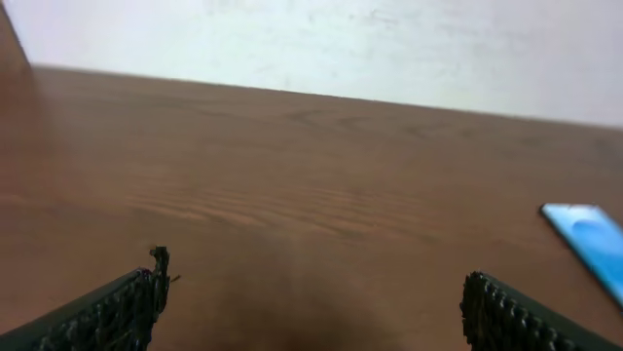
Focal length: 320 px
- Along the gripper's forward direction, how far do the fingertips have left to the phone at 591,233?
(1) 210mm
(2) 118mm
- 1
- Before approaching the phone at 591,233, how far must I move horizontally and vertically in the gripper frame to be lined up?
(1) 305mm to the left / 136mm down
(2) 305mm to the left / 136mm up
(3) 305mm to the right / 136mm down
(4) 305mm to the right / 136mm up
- 3
